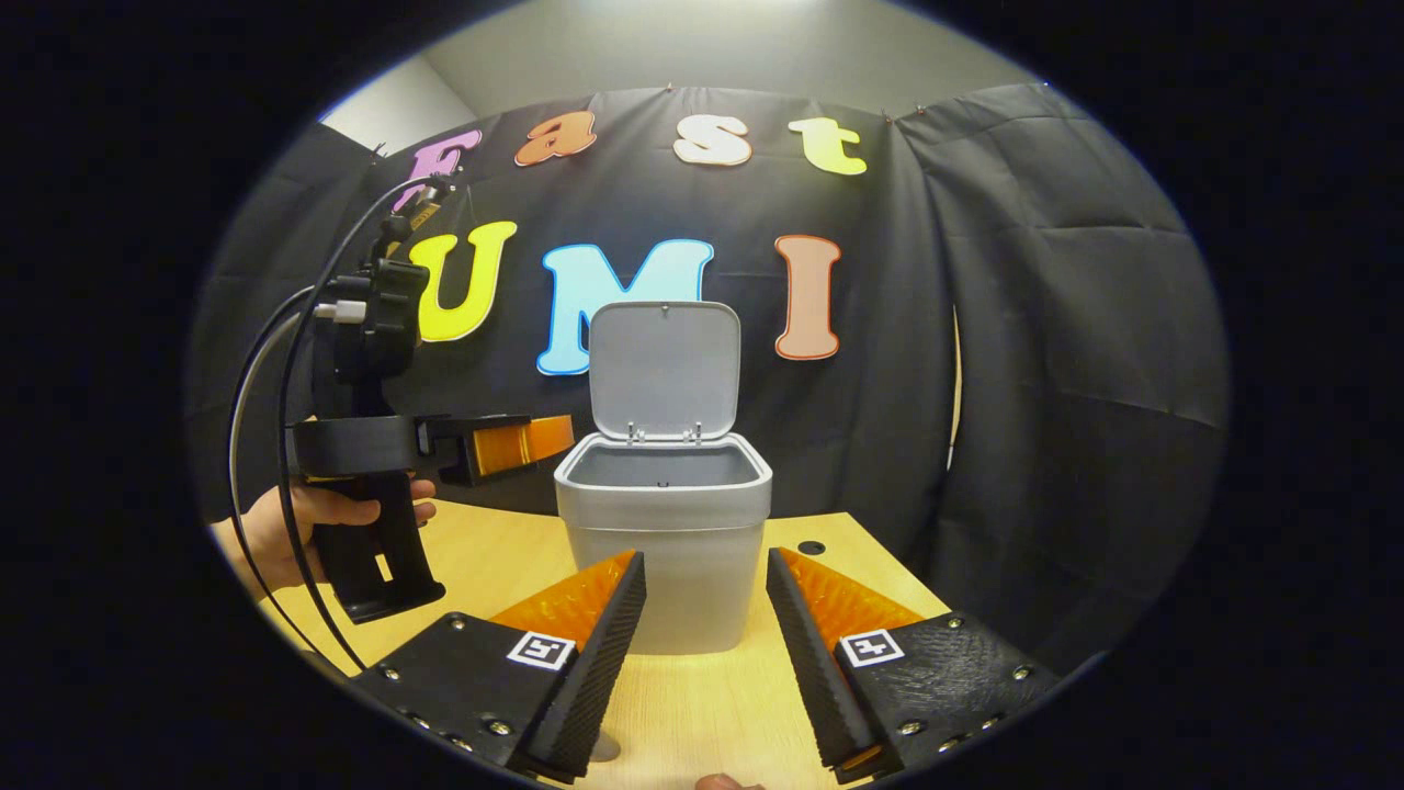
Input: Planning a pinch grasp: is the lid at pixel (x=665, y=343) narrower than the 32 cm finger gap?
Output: Yes.
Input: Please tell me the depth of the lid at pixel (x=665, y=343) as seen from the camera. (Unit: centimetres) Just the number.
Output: 42.8
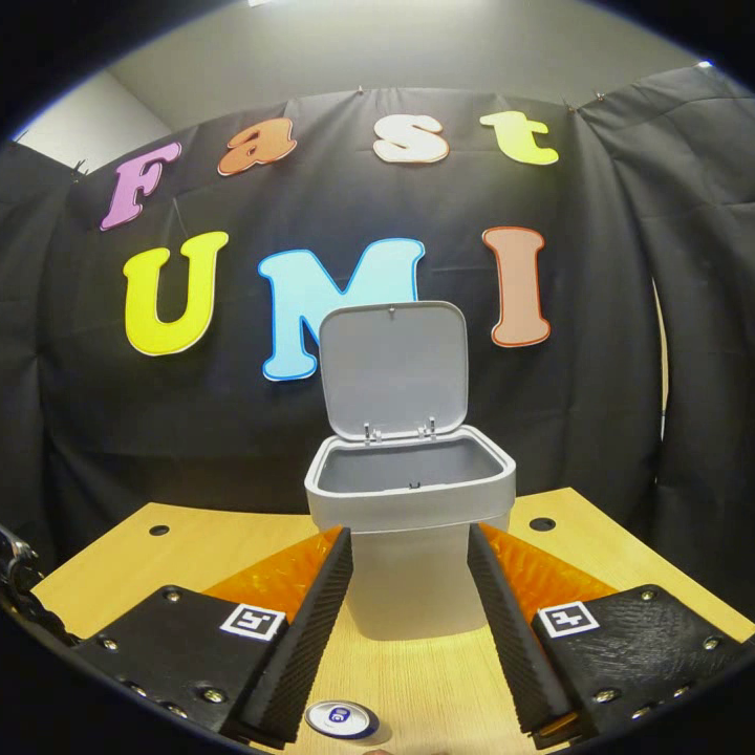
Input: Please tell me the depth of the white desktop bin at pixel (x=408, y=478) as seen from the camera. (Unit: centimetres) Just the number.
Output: 45.9
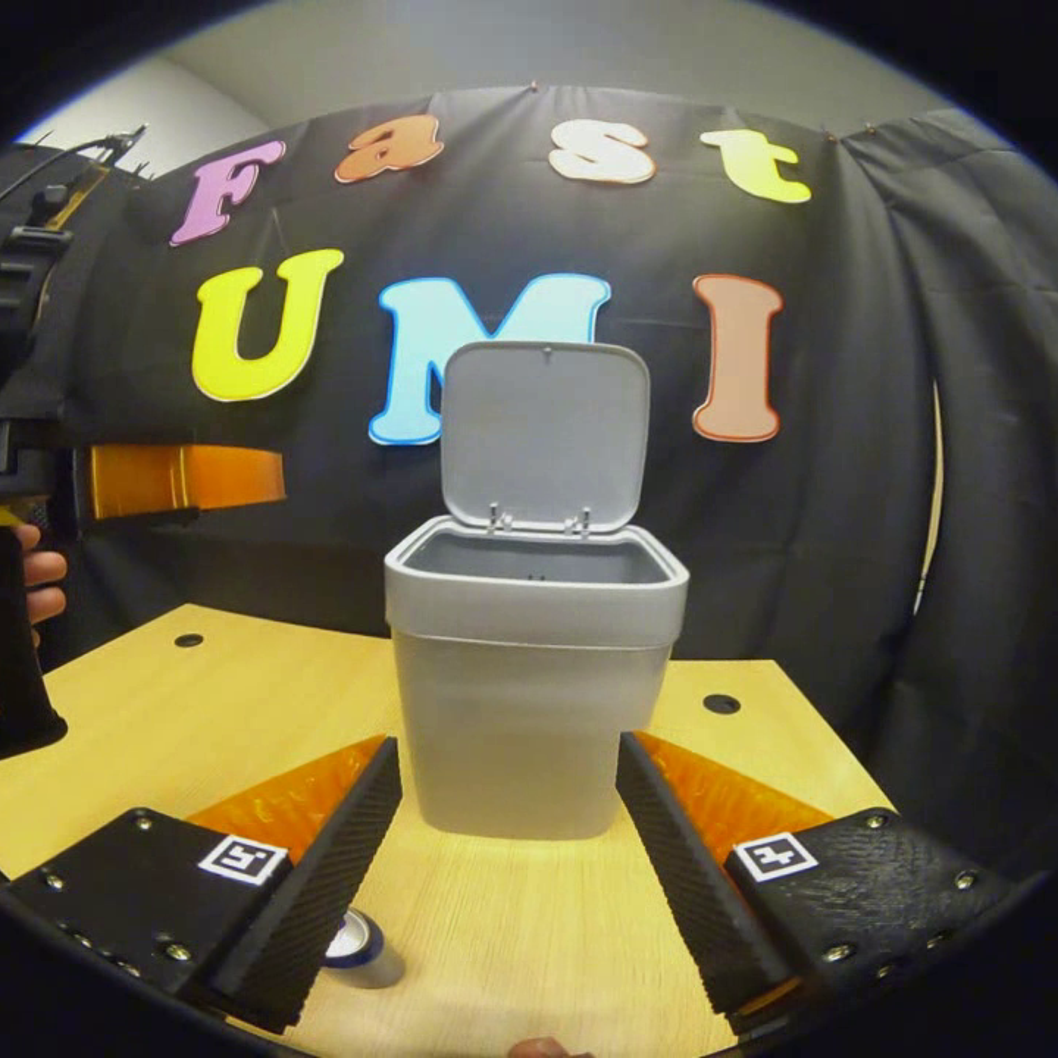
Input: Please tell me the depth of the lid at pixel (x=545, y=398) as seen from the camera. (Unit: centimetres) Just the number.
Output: 41.0
